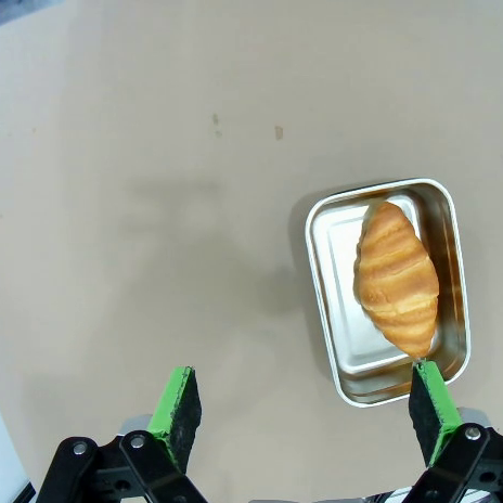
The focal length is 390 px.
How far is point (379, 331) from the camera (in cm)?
37.1
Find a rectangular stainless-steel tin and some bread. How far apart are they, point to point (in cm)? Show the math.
Rectangular stainless-steel tin: at (372, 371), depth ≈ 37.7 cm
Bread: at (396, 281), depth ≈ 32.0 cm
Offset across the image ≈ 9.2 cm
Depth offset = 37.7 − 32.0 = 5.7 cm
Distance = √(offset across the image² + depth offset²) = √(9.2² + 5.7²) = 10.8 cm
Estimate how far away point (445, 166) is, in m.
0.35
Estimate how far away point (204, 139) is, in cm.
33.7
